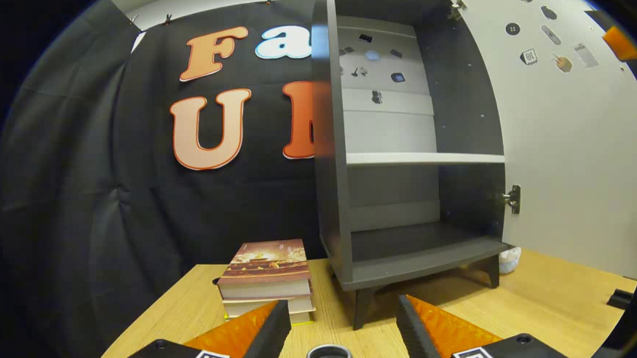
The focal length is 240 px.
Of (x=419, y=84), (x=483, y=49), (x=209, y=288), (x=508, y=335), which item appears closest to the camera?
(x=508, y=335)

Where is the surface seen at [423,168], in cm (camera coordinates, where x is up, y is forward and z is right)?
(3.8, 61.3, 29.6)

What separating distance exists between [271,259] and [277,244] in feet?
0.37

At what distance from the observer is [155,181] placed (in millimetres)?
757

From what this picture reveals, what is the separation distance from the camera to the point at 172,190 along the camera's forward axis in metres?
0.76

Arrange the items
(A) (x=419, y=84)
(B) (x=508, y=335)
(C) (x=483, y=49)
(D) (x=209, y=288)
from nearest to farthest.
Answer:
(B) (x=508, y=335), (C) (x=483, y=49), (D) (x=209, y=288), (A) (x=419, y=84)

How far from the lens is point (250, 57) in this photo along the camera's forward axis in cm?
80.3

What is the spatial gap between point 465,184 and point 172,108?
1031 mm

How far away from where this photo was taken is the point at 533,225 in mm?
276

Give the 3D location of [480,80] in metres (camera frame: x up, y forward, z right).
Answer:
(0.288, 0.420, 0.382)

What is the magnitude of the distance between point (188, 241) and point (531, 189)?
103.4cm

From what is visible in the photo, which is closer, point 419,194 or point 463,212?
point 463,212

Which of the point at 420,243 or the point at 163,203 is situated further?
the point at 163,203

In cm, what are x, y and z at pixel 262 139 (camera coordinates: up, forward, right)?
(15.7, 78.0, -19.4)

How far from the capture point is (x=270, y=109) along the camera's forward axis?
0.79 m

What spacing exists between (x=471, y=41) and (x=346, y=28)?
42.4 cm

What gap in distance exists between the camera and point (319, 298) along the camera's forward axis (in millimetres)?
487

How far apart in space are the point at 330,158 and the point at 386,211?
1.028ft

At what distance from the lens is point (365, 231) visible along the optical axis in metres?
0.60

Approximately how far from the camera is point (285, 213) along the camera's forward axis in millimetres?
781

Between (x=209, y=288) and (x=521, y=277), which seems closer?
(x=521, y=277)

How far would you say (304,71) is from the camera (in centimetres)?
81.6

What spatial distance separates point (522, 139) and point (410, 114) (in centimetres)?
38.2
